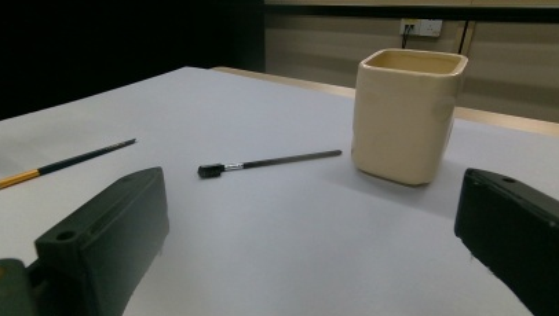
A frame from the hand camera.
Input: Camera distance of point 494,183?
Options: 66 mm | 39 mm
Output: 66 mm
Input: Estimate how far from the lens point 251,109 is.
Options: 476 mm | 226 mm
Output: 476 mm
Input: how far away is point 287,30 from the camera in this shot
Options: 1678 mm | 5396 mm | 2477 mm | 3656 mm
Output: 1678 mm
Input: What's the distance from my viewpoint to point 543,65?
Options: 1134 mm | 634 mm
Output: 1134 mm
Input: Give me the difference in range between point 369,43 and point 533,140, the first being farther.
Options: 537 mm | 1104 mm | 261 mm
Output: 1104 mm
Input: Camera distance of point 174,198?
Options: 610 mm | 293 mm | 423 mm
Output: 293 mm
